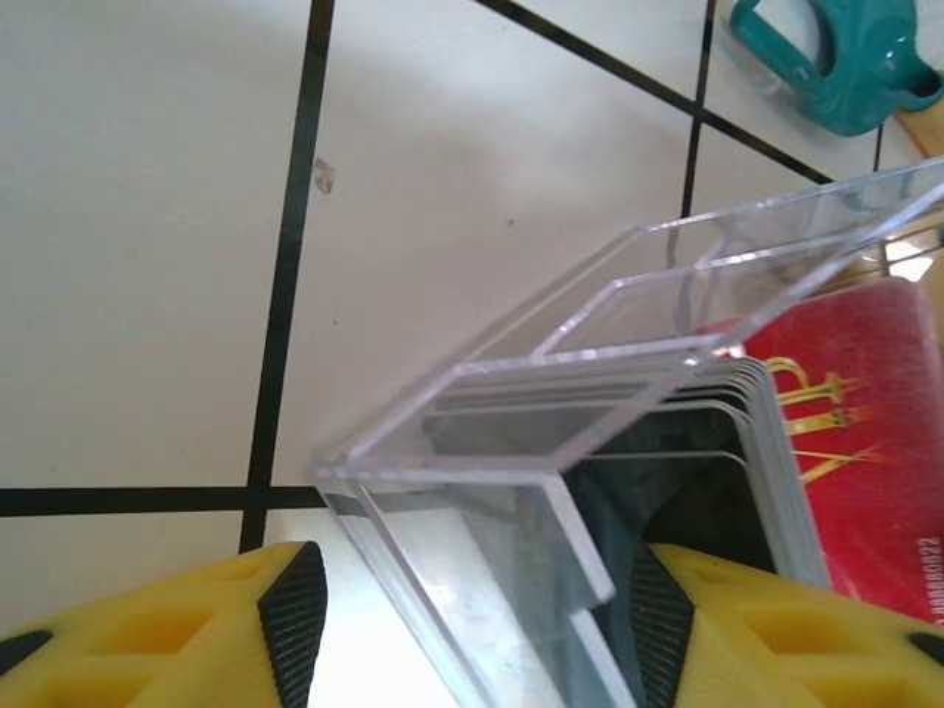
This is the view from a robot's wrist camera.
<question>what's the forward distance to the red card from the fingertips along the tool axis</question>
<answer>About 2 centimetres.</answer>
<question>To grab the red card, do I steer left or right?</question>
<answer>right</answer>
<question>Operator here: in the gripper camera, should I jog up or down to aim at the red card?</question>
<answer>Nudge it up.</answer>
